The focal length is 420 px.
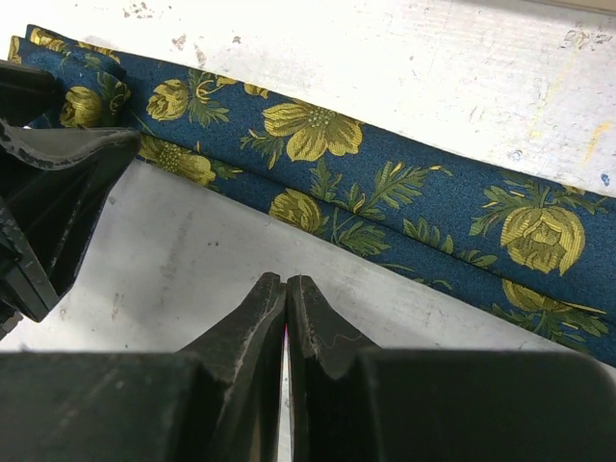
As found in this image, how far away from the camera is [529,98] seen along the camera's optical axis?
15.3 centimetres

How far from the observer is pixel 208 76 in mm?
184

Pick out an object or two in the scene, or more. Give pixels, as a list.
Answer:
- tie (428, 192)

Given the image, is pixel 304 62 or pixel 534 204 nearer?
pixel 534 204

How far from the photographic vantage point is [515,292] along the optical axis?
0.474 ft

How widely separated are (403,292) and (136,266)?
0.434 feet

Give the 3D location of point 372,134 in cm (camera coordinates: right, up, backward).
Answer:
(2.5, 3.7, -15.9)

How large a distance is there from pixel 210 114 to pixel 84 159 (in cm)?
5.9

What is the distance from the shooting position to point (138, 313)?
20.8 cm

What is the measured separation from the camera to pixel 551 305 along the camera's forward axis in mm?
141

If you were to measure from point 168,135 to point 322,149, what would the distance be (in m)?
0.076

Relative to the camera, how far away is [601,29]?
0.147m

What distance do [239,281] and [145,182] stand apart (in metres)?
0.072

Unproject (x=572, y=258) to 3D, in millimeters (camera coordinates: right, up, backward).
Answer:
(83, -9, -133)

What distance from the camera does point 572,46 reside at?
0.149 meters

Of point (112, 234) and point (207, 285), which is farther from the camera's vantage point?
point (112, 234)

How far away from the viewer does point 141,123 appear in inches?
7.71

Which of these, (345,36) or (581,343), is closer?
(581,343)
